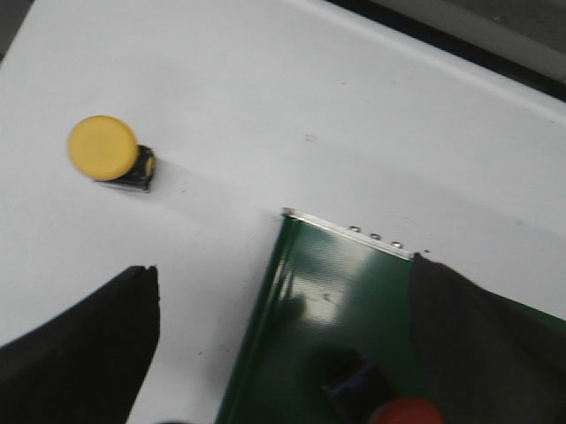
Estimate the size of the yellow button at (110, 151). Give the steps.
Real size: about 3.8 cm
Edge pixels: (71, 131), (133, 163)
Size in pixels = sqrt((133 - 71)^2 + (163 - 131)^2) = 70 px
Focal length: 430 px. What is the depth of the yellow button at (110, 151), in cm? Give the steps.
Distance from the camera = focal length * real size / size in pixels = 430 * 3.8 / 70 = 23.3 cm
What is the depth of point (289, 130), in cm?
34.1
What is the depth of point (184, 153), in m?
0.327
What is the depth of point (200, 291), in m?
0.311
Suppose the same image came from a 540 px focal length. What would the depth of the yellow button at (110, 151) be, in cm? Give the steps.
Distance from the camera = focal length * real size / size in pixels = 540 * 3.8 / 70 = 29.3 cm
